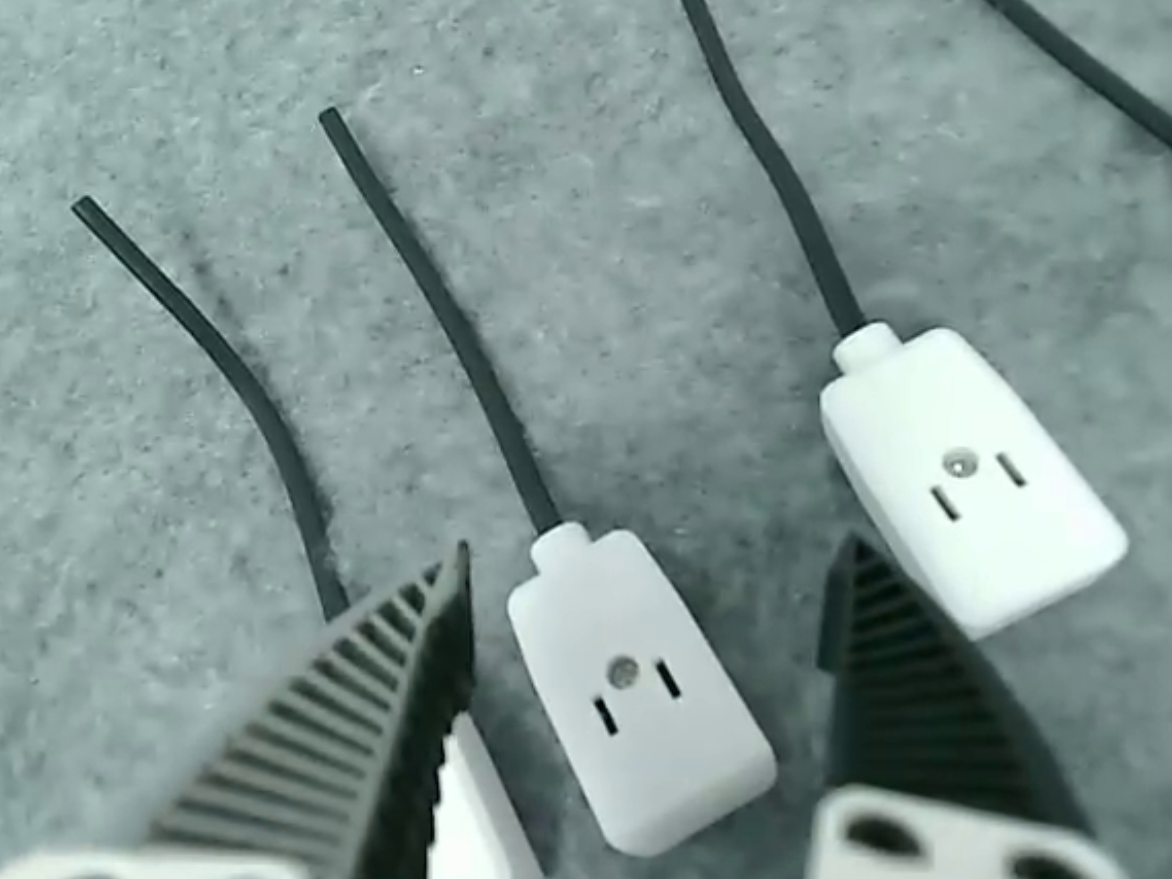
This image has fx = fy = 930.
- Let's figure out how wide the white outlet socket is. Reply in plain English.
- The width of the white outlet socket is 3.0 centimeters.
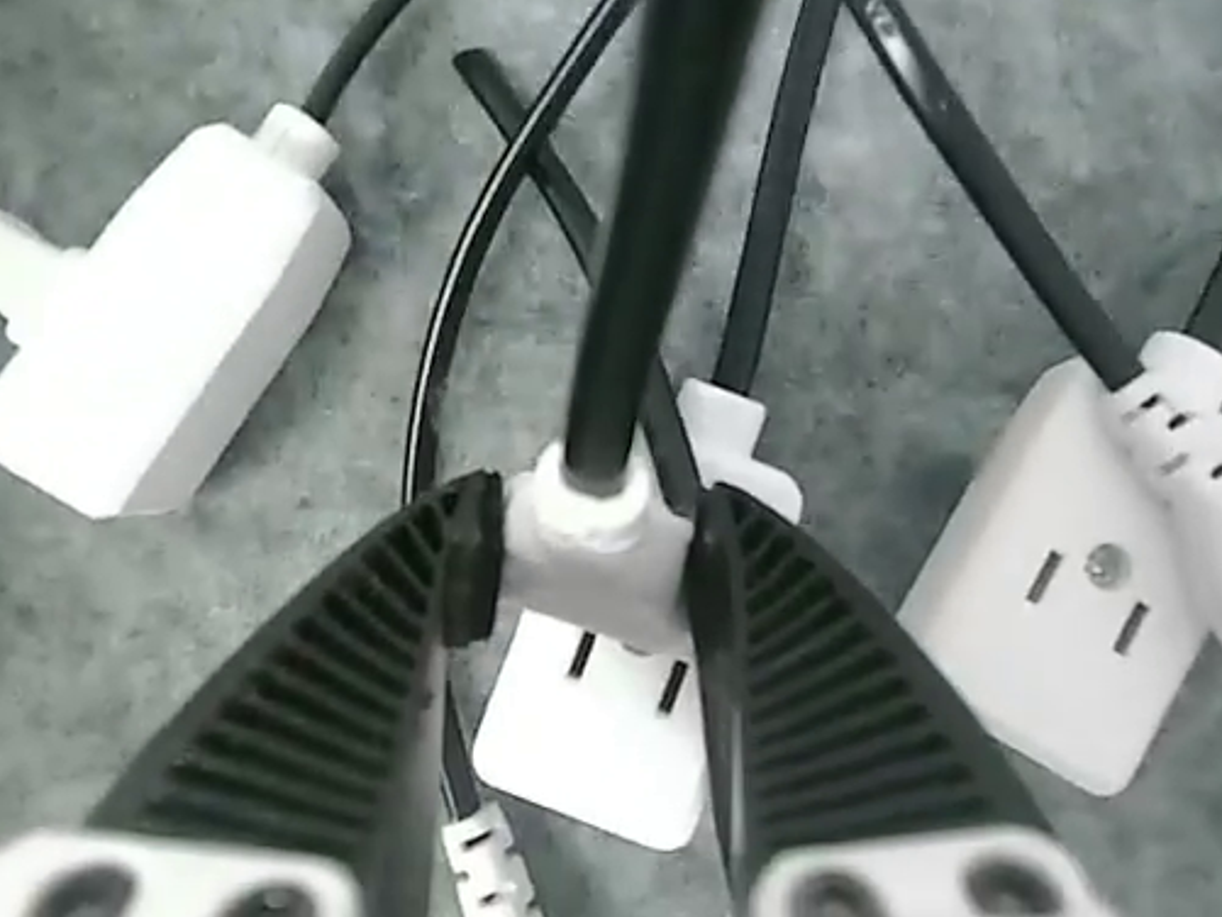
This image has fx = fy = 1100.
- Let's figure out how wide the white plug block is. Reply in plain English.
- The width of the white plug block is 2.9 centimeters.
